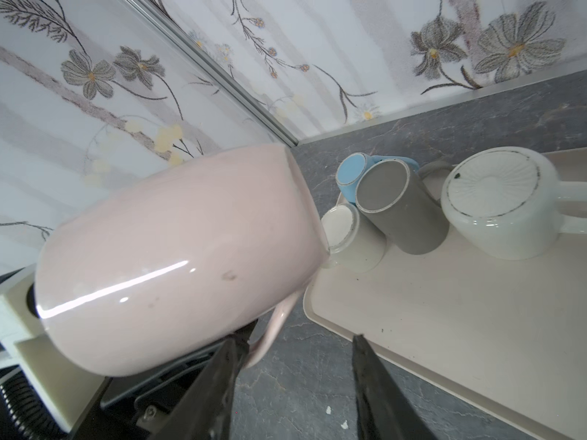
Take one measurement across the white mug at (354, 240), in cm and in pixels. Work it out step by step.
Actual size ≈ 9.9 cm
Edge pixels: (353, 205), (355, 272)
Apparent size = √((355 - 353)² + (272 - 205)²) = 67 px
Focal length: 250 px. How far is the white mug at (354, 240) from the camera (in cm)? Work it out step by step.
Depth = focal length · actual size / apparent size = 250 · 9.9 / 67 = 36.9 cm
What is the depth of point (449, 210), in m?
0.261
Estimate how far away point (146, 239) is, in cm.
8.6
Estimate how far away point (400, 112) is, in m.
0.544
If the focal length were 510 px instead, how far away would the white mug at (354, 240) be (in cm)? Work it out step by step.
Depth = focal length · actual size / apparent size = 510 · 9.9 / 67 = 75.4 cm
